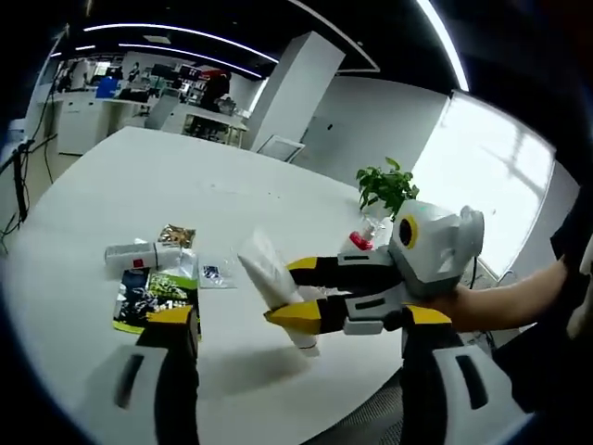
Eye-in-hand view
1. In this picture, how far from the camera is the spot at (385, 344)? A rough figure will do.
0.30 metres
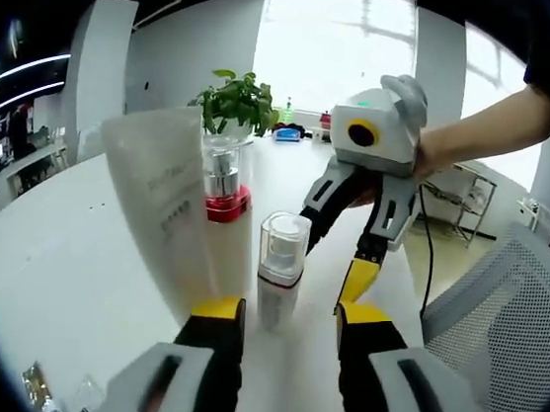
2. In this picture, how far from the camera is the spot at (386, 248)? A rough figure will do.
0.15 metres
